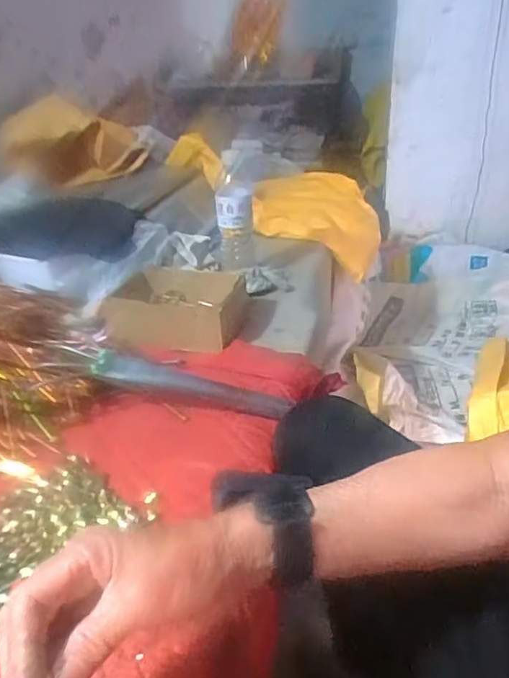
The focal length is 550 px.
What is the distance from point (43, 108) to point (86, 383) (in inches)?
34.57

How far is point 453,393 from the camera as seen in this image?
1.351m

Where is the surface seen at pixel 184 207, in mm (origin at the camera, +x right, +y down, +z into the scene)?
(-147, -273, 1159)

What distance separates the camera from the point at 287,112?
8.835ft

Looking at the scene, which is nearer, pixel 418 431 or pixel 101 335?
pixel 101 335

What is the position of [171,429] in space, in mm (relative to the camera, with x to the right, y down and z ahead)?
(-93, 102, 614)

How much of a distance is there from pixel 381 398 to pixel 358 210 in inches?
18.19

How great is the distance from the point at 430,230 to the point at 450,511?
1725 millimetres

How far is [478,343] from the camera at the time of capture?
155.2 centimetres

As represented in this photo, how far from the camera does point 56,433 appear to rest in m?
0.606

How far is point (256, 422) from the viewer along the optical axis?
0.618 m

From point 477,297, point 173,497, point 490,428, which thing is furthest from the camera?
point 477,297

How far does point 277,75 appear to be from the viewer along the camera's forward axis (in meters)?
2.291

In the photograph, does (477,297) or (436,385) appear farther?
(477,297)

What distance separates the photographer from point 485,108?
1.783 metres

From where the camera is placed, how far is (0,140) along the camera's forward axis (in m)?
1.299

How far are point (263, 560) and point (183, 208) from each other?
941 millimetres

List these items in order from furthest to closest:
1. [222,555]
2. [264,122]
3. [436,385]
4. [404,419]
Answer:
[264,122], [436,385], [404,419], [222,555]

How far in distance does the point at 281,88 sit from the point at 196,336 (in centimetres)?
200.5

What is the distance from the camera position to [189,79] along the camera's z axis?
8.375 feet

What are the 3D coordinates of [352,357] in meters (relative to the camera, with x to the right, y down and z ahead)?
(0.247, 0.046, 1.371)

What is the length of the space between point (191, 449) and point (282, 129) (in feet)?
8.047

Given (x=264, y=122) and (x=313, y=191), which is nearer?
(x=313, y=191)
